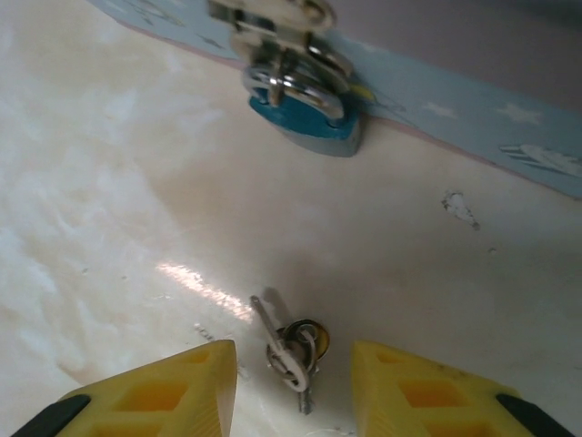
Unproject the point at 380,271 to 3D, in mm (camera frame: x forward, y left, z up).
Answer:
(101, -25, -14)

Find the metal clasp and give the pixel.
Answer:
(274, 32)

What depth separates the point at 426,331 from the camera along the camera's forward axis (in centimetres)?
9.9

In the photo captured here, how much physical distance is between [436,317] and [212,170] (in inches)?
3.09

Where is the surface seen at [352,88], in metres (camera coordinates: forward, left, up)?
(0.073, -0.012, 0.027)

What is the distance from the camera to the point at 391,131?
0.098m

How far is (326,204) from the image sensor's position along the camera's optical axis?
10.4cm

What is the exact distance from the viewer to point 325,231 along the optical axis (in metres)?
0.104

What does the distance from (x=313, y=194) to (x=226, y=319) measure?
4.8 cm

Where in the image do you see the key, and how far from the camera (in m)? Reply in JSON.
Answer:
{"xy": [294, 348], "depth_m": 0.107}

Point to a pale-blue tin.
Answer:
(454, 109)

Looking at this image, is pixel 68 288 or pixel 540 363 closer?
pixel 540 363

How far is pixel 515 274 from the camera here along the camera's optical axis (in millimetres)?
92

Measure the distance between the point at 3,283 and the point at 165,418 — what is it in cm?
11.9

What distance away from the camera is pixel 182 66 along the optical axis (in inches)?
4.44

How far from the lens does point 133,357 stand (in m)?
0.123

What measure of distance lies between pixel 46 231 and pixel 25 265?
0.66 inches

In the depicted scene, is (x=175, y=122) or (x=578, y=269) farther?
(x=175, y=122)

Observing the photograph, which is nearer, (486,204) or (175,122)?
(486,204)

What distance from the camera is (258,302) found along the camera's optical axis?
110mm
